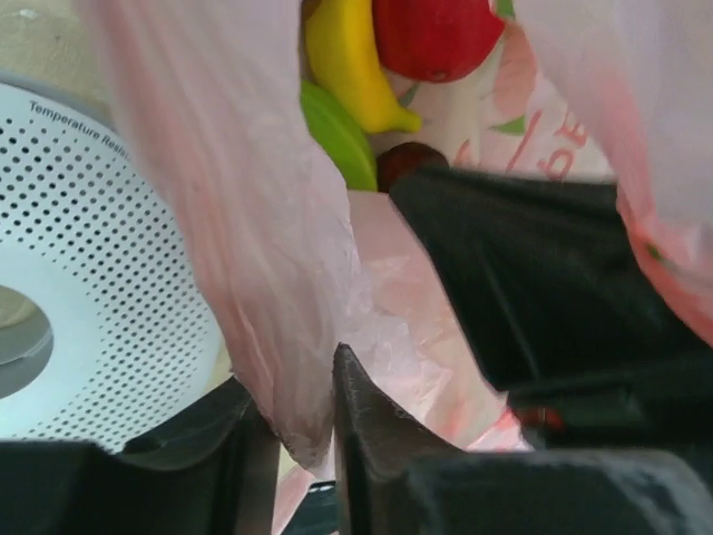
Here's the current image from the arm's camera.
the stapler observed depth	Can't see any stapler
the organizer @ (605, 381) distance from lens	Not in view
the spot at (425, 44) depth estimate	250mm
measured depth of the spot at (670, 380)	106mm
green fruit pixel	(344, 139)
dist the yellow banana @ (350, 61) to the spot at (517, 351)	168mm
